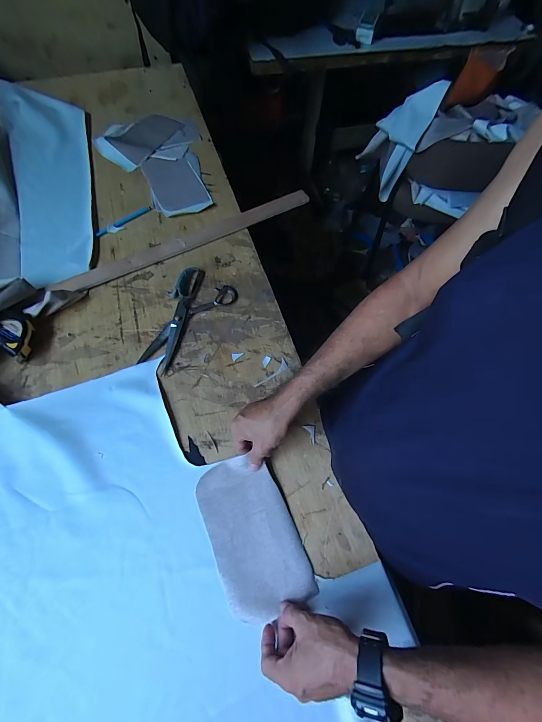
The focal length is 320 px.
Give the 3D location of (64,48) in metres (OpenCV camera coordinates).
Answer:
(-0.643, -0.973, 0.990)

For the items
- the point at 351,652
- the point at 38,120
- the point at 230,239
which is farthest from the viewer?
the point at 38,120

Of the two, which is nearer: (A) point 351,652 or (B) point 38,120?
(A) point 351,652

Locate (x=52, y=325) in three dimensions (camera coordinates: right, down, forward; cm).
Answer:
(-42.1, -6.9, 61.3)

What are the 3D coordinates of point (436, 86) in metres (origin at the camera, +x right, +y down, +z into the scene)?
(0.534, -0.890, 1.028)

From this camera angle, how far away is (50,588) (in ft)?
1.458

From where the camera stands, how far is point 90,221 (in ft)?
2.345

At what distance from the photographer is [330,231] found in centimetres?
176.3

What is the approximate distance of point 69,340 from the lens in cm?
60.5

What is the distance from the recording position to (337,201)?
72.77 inches

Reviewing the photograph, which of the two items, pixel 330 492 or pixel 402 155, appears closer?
pixel 330 492

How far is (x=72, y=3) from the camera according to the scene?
0.896 metres

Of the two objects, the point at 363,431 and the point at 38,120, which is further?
the point at 38,120

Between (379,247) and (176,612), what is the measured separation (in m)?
1.760

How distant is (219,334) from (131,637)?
1.554 ft

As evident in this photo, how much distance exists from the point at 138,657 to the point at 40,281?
26.10 inches

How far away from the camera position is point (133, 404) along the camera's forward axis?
1.833 feet

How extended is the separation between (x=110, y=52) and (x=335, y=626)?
1539mm

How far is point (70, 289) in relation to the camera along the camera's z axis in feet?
2.111

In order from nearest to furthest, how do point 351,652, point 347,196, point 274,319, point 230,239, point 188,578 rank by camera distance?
point 351,652, point 188,578, point 274,319, point 230,239, point 347,196

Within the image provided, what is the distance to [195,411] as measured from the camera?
558mm

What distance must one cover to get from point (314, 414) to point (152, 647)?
395 millimetres

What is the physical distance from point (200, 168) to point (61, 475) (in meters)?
0.770
